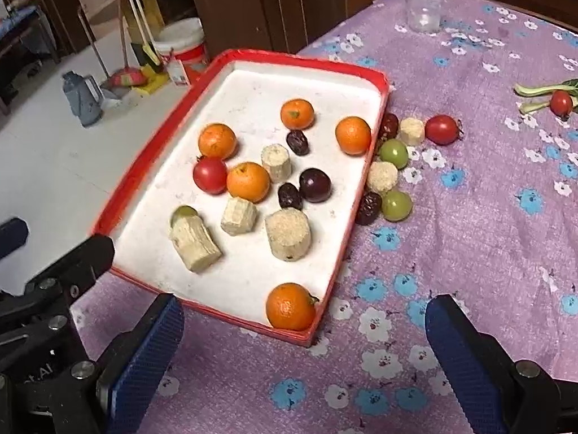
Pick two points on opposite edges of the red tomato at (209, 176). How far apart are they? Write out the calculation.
Actual span ≈ 3.1 cm
Opposite edges: (208, 193), (211, 157)
Span in pixels = √((211 - 208)² + (193 - 157)²) = 36 px
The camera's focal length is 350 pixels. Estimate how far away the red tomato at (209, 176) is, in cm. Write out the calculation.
Depth = focal length · actual span / span in pixels = 350 · 3.1 / 36 = 30.1 cm
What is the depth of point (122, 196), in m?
0.289
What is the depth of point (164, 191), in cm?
31.4
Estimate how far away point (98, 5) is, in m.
3.280
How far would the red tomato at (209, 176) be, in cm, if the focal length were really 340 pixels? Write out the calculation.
Depth = focal length · actual span / span in pixels = 340 · 3.1 / 36 = 29.3 cm
